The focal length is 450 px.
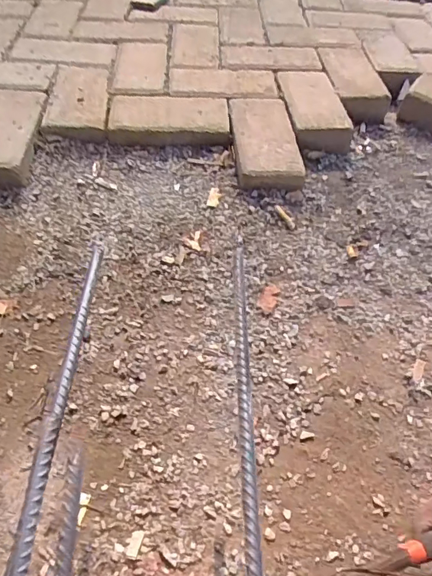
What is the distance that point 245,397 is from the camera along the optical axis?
0.320 metres

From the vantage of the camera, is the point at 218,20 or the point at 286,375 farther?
the point at 218,20

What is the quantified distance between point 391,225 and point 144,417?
1.621 feet

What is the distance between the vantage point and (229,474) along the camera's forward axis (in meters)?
0.478

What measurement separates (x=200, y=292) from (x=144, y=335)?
98mm

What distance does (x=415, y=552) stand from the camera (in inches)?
11.29

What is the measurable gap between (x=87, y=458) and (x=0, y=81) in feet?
2.230

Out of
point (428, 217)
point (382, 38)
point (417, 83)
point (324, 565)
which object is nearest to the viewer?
point (324, 565)

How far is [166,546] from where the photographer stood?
0.436 m

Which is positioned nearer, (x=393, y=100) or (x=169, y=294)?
(x=169, y=294)

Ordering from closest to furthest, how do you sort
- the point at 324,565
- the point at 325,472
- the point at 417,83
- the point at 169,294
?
the point at 324,565 → the point at 325,472 → the point at 169,294 → the point at 417,83

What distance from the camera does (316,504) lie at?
463 millimetres

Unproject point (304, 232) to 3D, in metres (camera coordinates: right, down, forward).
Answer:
(0.139, -0.088, 0.708)

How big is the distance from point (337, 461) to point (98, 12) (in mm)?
994

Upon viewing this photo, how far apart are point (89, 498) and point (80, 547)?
44mm

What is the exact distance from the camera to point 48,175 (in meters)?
0.731

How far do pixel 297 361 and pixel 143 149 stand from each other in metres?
0.446

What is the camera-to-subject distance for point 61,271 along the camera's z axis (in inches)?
24.72

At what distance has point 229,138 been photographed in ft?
2.547

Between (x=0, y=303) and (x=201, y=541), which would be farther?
(x=0, y=303)

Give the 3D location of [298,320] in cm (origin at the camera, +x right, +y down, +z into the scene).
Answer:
(11.0, 4.3, 59.9)

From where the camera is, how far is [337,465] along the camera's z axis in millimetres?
487

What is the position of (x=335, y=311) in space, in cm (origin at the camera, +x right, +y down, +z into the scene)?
(16.2, 3.2, 61.0)
